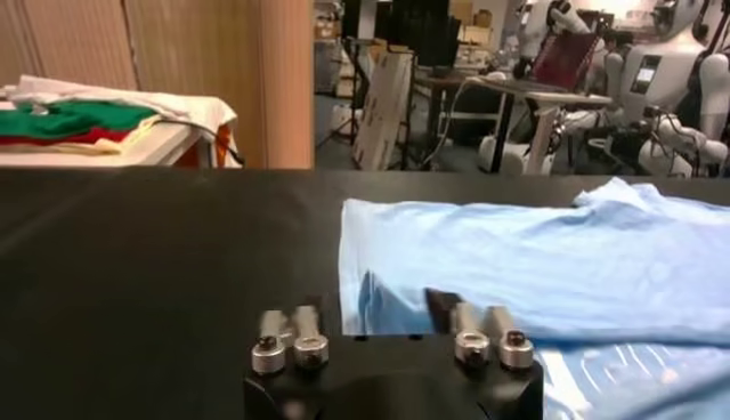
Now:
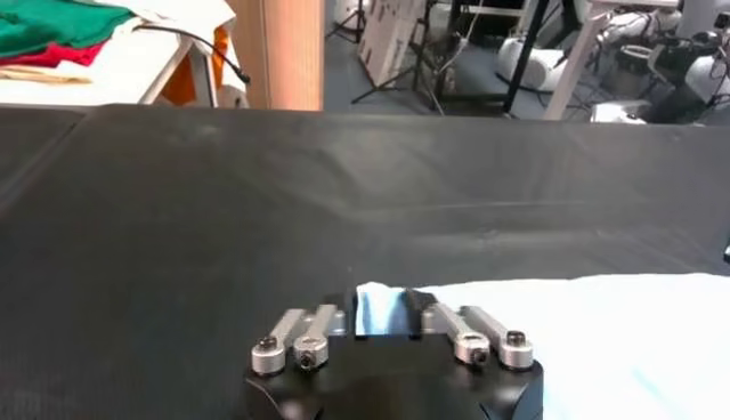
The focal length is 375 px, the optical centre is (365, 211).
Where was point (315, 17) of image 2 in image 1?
[306, 119]
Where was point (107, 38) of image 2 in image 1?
[135, 126]
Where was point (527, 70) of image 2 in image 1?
[503, 161]
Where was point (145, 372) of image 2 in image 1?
[138, 304]
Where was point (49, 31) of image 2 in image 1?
[93, 120]
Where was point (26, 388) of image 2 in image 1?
[58, 309]
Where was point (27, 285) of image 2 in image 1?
[63, 261]
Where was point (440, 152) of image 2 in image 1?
[379, 191]
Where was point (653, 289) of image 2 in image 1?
[522, 265]
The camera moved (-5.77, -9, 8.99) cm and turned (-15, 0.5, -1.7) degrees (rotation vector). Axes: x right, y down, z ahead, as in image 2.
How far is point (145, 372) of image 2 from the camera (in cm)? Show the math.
Same point in image 1: (138, 304)
Lens distortion: small
Corrected for the turn = (138, 304) rotated by (15, -0.5, 1.7) degrees = (139, 198)
Disparity in y = 198 - 372 = -174 px
Pixels from centre = 198 - 211 = -13 px
Depth = (focal length · move down - pixels from centre · move ahead) / disparity = (375 · (-9) - (-13) · 8.99) / (-174) = (-3375 - (-116.87)) / (-174) = -3258.13 / (-174) = 18.7 cm
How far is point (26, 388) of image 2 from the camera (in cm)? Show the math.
Same point in image 1: (58, 309)
Lens distortion: small
Corrected for the turn = (58, 309) rotated by (15, -0.5, 1.7) degrees = (60, 200)
Disparity in y = 200 - 388 = -188 px
Pixels from centre = 200 - 211 = -11 px
Depth = (focal length · move down - pixels from centre · move ahead) / disparity = (375 · (-9) - (-11) · 8.99) / (-188) = (-3375 - (-98.89)) / (-188) = -3276.11 / (-188) = 17.4 cm
